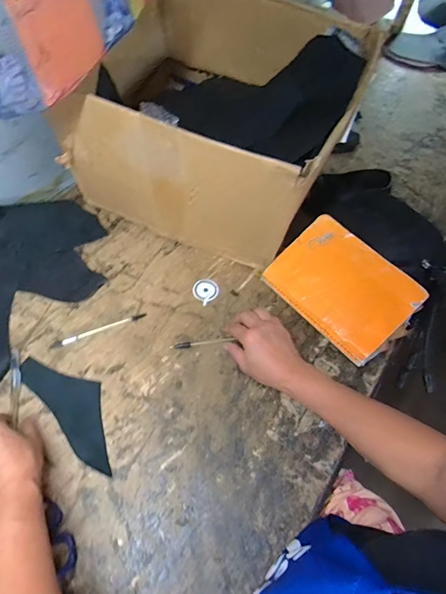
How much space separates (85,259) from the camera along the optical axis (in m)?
0.615

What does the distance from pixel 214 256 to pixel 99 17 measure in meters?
0.349

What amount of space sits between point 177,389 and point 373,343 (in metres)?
0.274

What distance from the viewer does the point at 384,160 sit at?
786mm

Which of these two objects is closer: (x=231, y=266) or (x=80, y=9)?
(x=80, y=9)

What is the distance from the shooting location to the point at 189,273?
61.2cm

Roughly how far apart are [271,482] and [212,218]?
0.363 metres

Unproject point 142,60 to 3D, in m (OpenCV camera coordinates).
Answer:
(-0.146, -0.432, 0.686)

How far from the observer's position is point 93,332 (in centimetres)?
54.8

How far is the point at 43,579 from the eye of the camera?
0.318 meters

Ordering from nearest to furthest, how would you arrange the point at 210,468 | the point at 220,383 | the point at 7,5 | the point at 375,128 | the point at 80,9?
the point at 7,5 < the point at 80,9 < the point at 210,468 < the point at 220,383 < the point at 375,128

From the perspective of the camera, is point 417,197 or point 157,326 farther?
point 417,197

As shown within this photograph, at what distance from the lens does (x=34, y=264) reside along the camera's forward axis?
0.596 metres

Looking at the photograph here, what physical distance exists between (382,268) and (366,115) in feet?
1.594

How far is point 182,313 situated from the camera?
1.869 ft

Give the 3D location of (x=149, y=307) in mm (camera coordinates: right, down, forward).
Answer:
(-111, 16, 573)

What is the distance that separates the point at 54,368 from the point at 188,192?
30.2cm

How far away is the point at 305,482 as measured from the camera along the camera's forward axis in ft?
1.506

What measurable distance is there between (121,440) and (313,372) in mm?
256

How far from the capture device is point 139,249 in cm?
63.3

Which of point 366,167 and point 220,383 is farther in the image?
point 366,167

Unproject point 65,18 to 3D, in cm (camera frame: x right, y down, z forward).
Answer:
(-15.3, -27.1, 36.5)

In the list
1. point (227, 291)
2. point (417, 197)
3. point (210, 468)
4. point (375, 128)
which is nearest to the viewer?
point (210, 468)
